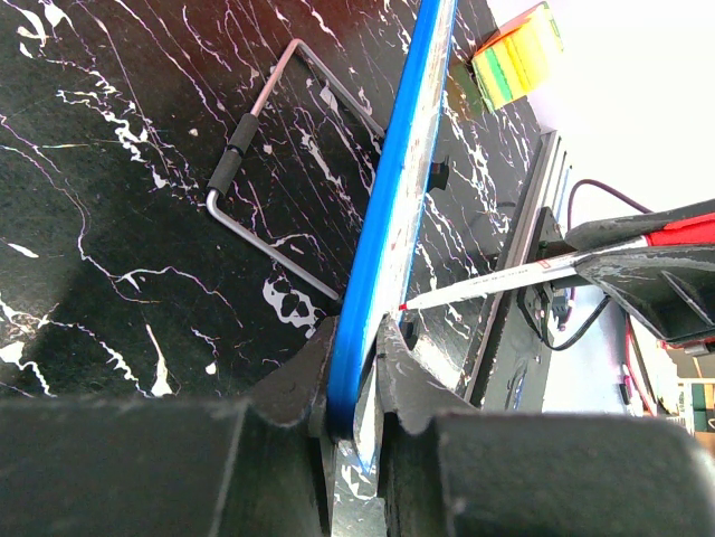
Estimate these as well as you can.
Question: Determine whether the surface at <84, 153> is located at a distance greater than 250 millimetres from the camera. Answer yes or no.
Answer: no

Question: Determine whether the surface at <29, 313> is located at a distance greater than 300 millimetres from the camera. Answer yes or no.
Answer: no

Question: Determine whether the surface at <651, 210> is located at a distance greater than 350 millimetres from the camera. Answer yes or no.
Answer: yes

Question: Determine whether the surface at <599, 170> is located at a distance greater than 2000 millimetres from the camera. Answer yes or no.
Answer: no

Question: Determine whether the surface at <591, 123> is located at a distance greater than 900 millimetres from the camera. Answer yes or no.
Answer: no

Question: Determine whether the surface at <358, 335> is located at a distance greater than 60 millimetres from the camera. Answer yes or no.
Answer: yes

